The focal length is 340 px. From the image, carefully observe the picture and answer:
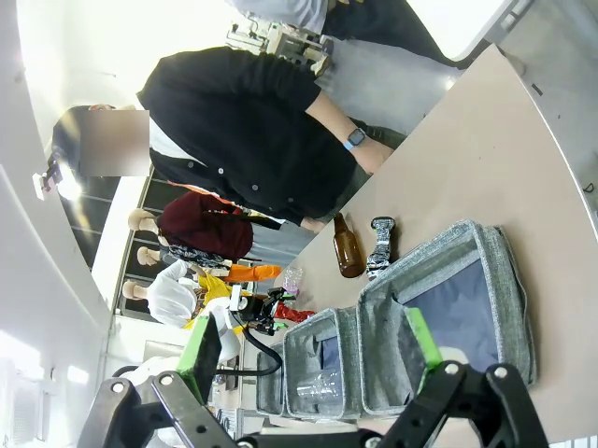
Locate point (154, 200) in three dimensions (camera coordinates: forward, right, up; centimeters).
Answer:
(688.6, -313.2, 64.9)

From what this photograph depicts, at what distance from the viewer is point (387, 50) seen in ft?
8.859

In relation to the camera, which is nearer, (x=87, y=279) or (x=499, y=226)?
(x=499, y=226)

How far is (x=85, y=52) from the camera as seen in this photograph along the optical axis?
3952mm

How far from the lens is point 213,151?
0.832 m

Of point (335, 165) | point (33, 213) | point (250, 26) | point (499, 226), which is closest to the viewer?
point (499, 226)

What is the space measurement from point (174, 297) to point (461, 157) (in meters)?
2.400

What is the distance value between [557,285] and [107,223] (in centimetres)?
722.6

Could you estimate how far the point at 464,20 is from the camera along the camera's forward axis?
0.532 m

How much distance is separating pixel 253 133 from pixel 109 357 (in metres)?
5.363

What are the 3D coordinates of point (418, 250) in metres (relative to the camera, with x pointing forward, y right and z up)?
(0.465, 0.169, -0.029)

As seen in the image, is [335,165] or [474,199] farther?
[335,165]

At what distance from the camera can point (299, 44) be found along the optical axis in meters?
4.285

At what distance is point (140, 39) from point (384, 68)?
3.934 m

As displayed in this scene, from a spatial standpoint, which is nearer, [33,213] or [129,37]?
[33,213]

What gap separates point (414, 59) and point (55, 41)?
15.357ft

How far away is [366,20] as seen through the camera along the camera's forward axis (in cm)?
107.9

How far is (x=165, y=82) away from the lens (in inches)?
29.23

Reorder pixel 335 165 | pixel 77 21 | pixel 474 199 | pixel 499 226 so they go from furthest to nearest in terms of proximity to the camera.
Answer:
pixel 77 21
pixel 335 165
pixel 474 199
pixel 499 226

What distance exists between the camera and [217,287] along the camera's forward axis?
8.476 ft

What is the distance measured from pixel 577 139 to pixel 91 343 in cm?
538.1

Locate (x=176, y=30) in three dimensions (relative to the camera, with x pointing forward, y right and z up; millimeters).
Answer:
(4481, -1947, 3157)

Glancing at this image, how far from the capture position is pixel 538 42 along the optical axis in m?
1.282
